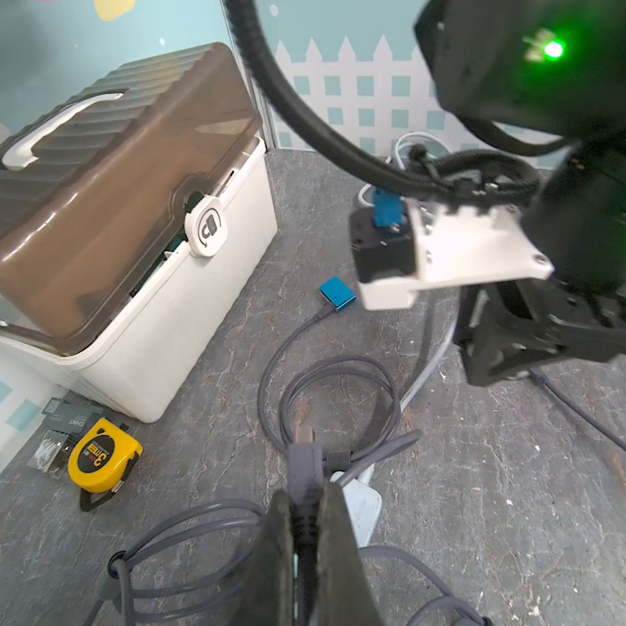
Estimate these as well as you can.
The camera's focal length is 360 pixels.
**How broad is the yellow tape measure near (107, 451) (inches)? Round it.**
2 in.

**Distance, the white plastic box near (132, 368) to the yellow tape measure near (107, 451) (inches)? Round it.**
3 in.

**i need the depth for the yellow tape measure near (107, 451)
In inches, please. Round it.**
13 in.

